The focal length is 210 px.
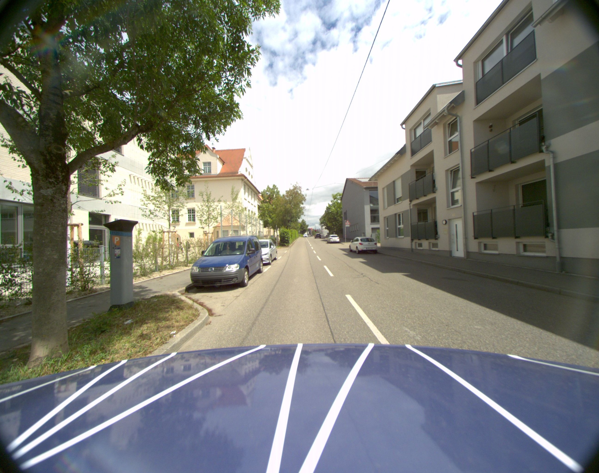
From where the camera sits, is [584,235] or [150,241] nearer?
[584,235]

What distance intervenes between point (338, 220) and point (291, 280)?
54.0m

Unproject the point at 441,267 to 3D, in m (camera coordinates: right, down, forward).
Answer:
(6.52, 1.34, 9.75)

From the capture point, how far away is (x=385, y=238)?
824 inches

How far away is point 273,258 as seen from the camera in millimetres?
13454

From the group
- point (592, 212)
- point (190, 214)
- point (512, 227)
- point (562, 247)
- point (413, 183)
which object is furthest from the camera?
point (190, 214)

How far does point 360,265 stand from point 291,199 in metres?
22.0

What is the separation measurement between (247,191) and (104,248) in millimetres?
35332

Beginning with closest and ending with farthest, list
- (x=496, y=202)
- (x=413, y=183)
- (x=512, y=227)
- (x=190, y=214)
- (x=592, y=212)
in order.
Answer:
(x=592, y=212) → (x=512, y=227) → (x=496, y=202) → (x=413, y=183) → (x=190, y=214)

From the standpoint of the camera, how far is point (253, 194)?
4241 centimetres

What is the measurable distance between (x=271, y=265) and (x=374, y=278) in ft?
21.1

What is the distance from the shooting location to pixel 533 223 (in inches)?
285

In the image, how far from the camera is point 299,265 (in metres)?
12.8

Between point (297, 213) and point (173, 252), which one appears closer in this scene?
point (173, 252)

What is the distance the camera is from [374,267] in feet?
36.3

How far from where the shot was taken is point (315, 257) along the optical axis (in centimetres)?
1723

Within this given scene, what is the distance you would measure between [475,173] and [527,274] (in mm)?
4804

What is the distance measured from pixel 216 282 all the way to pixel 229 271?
0.56 meters

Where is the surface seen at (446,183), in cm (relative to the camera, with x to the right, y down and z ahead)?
(813, -307, 1171)

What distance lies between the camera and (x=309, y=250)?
986 inches

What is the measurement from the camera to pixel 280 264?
44.3ft

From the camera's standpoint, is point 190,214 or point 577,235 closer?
point 577,235

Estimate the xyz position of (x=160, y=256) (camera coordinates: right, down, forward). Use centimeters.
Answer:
(-616, 76, 926)
